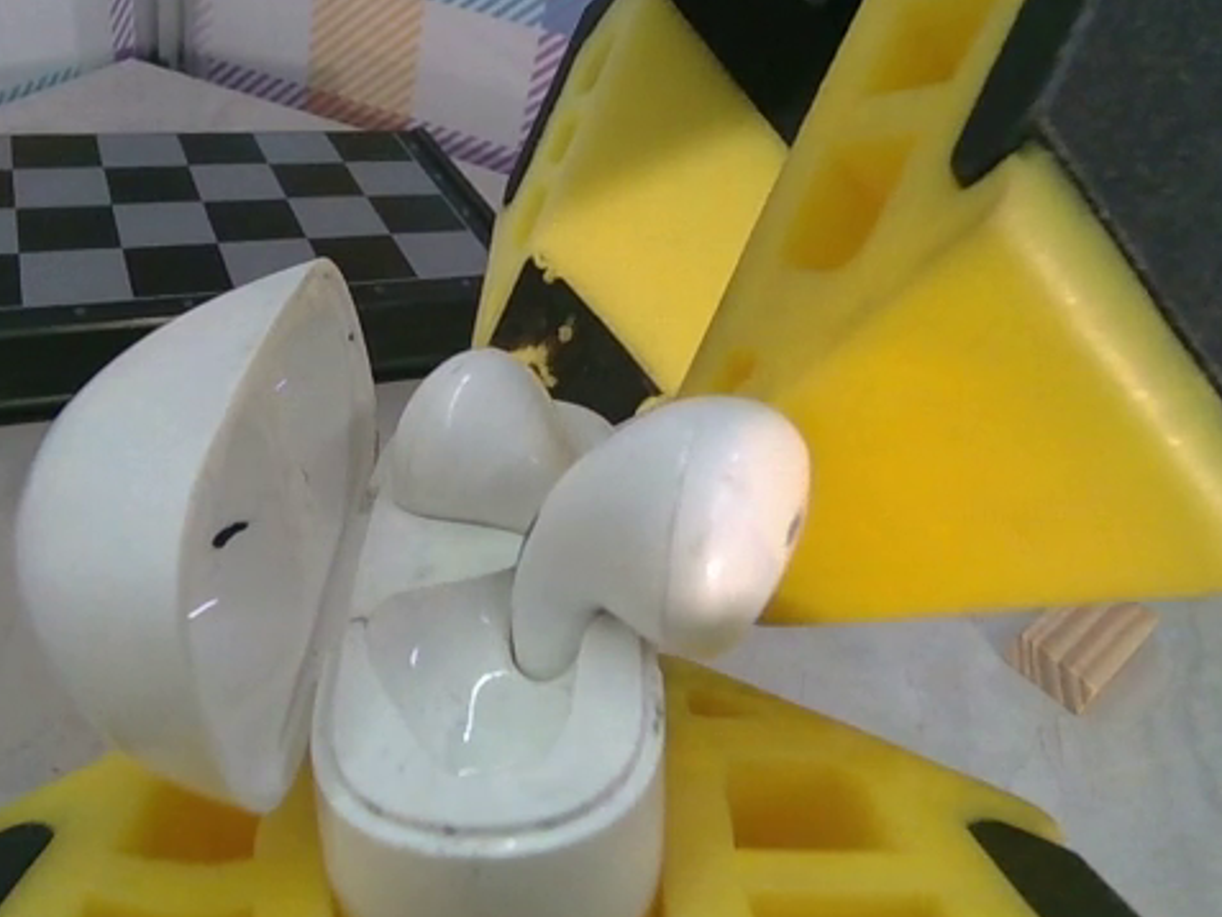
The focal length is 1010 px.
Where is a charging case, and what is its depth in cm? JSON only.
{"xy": [488, 797], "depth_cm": 5.1}
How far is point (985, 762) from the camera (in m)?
0.321
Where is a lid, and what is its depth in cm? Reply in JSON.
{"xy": [193, 516], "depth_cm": 5.2}
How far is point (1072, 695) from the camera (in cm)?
34.4
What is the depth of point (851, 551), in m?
0.069
